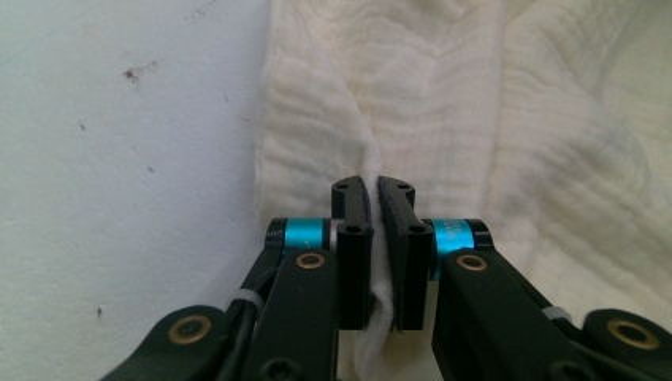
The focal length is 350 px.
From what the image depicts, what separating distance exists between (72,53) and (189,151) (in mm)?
68

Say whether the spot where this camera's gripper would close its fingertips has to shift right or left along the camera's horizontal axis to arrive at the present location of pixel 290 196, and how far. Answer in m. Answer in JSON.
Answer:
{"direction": "left", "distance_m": 0.023}

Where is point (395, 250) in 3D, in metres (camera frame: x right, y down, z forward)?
(0.014, 0.014, 0.083)

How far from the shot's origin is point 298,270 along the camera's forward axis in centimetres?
6.8

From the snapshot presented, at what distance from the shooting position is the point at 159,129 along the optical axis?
0.422 ft

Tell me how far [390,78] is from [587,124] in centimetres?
7.6

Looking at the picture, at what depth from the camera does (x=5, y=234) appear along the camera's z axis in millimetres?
110

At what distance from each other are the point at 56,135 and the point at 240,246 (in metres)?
0.08

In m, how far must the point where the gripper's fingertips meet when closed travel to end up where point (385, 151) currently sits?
0.02

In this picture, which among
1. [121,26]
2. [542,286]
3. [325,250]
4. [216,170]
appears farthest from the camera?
[121,26]

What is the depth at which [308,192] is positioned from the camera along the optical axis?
10.2 centimetres

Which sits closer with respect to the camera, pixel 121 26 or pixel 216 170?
pixel 216 170

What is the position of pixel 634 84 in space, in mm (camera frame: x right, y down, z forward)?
(139, -49, 159)

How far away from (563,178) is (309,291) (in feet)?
0.32

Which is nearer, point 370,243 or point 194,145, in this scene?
point 370,243

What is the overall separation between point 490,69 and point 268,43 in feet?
0.28

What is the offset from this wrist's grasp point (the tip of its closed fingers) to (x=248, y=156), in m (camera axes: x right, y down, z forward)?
(-0.042, -0.020, 0.014)

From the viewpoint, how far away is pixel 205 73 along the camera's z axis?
140 mm

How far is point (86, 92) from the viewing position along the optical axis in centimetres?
13.2

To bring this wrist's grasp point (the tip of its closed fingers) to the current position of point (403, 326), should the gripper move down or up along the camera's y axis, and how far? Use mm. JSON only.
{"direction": "down", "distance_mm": 24}

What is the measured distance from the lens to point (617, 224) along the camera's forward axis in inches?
4.25

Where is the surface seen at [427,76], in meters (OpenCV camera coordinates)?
(0.036, -0.046, 0.138)

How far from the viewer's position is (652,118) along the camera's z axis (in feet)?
0.48

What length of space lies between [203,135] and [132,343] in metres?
0.07

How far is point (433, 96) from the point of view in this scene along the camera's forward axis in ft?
0.43

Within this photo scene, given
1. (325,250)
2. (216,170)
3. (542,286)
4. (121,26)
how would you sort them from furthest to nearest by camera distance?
1. (121,26)
2. (216,170)
3. (542,286)
4. (325,250)

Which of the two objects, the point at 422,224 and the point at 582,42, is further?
the point at 582,42
